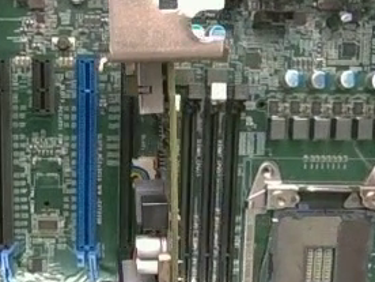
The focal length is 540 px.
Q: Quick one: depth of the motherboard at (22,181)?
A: 9.8 inches
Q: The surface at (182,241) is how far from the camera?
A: 10.4 inches
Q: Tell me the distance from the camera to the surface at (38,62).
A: 9.3 inches
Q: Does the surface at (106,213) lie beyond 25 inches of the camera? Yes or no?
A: no
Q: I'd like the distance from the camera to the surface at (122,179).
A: 10.0 inches
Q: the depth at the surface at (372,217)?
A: 10.8 inches
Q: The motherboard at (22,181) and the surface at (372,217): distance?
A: 6.7 inches
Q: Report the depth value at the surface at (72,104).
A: 9.8 inches
